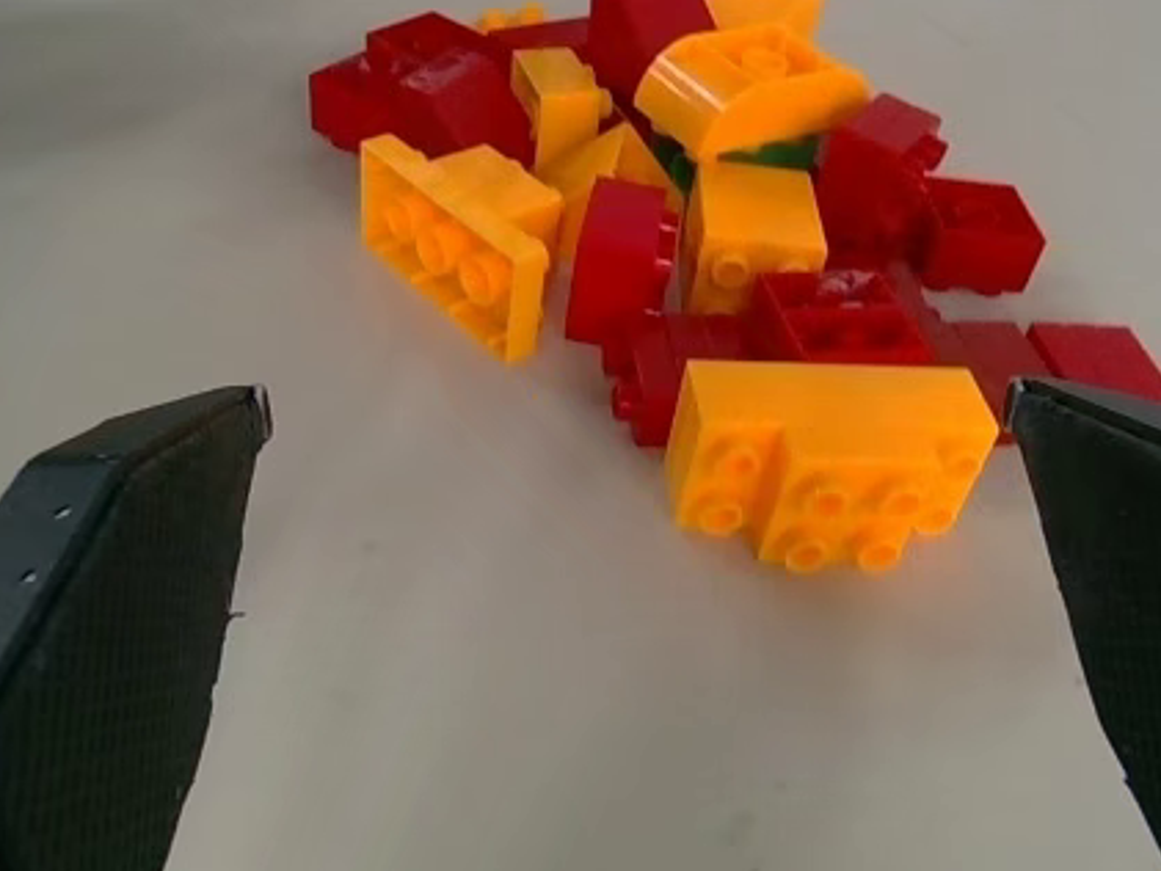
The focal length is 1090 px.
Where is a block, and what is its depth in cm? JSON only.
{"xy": [820, 464], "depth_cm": 20.5}
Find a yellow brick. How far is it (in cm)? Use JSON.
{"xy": [754, 224], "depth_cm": 26.8}
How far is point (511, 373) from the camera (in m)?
0.26
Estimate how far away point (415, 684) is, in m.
0.19
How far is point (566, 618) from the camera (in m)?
0.21
